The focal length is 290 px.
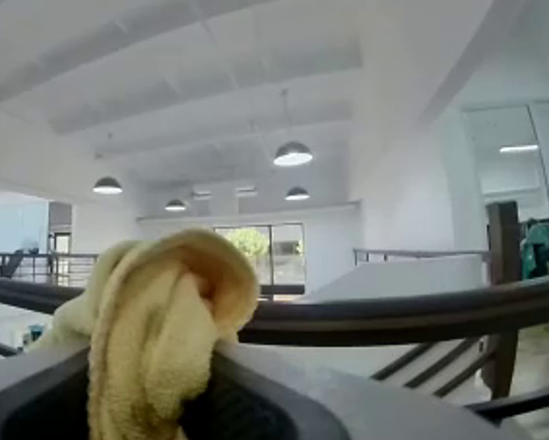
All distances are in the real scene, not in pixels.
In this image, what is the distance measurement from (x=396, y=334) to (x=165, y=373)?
525 mm

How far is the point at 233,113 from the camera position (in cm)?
486.5

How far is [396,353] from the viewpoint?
190.9 cm

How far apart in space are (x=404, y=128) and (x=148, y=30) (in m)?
3.114

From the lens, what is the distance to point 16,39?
2.161 metres

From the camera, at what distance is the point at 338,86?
14.787ft

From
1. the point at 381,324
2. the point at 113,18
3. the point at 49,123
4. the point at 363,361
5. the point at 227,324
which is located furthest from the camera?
the point at 49,123

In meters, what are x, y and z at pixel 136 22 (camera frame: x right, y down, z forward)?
(-1.416, -2.322, 2.691)

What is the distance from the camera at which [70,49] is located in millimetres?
2715

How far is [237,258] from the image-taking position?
0.101 m

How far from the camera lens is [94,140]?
15.336ft

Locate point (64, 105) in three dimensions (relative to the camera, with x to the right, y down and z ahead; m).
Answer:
(-3.277, -1.904, 3.688)

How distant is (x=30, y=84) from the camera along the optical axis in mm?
2861

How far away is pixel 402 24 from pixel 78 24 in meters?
3.388

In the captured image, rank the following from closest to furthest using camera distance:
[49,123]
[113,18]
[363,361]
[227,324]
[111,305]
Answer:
[111,305] → [227,324] → [363,361] → [113,18] → [49,123]

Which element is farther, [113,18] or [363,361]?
[113,18]

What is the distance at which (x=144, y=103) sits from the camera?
4114mm

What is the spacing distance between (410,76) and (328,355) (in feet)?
8.274

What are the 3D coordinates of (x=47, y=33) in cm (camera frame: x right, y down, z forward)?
(-246.5, -224.3, 230.7)

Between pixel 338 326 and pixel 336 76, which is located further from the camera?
pixel 336 76

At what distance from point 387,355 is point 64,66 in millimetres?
4522

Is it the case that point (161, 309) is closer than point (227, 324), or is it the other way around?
point (161, 309)

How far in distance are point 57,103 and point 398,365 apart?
5.312 m
